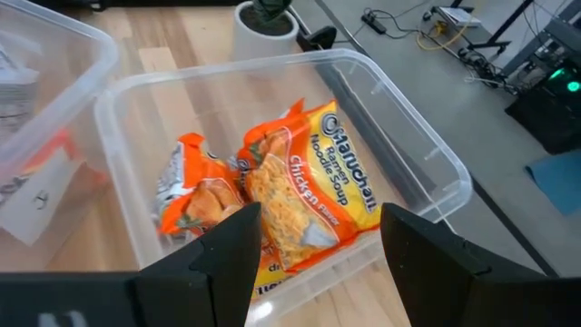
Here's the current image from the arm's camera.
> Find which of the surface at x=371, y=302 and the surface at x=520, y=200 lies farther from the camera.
surface at x=520, y=200
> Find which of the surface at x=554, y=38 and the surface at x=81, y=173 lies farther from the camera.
surface at x=554, y=38
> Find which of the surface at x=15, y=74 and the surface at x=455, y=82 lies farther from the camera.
surface at x=455, y=82
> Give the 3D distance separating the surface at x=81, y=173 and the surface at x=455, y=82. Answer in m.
2.9
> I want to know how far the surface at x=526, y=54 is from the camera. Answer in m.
2.7
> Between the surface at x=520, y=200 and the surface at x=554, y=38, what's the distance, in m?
1.5
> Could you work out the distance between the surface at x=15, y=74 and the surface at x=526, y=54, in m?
3.5
